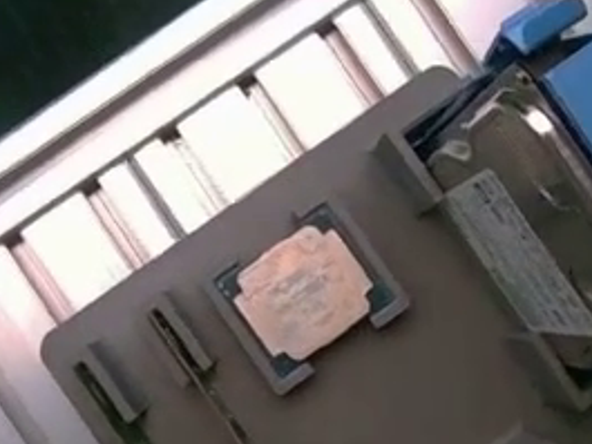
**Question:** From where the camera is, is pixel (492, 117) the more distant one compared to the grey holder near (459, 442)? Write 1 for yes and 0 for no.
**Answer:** 0

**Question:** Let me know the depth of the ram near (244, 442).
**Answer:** 0.340 m

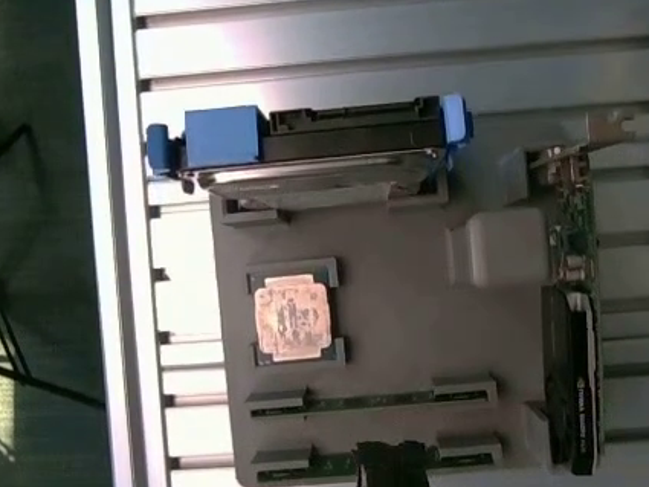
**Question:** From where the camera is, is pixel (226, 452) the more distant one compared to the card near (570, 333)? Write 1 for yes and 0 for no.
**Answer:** 1

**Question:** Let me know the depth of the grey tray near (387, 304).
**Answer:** 0.359 m

